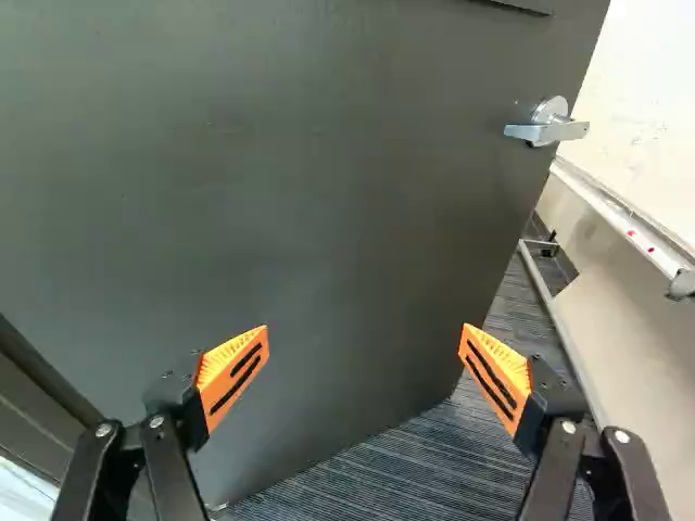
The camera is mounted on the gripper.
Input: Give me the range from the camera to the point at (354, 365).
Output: 64.7 centimeters
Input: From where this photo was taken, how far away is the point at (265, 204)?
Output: 35.1 centimeters
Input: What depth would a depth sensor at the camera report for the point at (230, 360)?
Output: 13.9 centimeters
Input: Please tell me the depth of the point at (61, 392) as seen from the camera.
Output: 36.4 centimeters
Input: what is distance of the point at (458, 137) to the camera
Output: 42.5 centimeters
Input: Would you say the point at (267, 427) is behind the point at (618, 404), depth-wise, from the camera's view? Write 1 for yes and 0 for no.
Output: 0
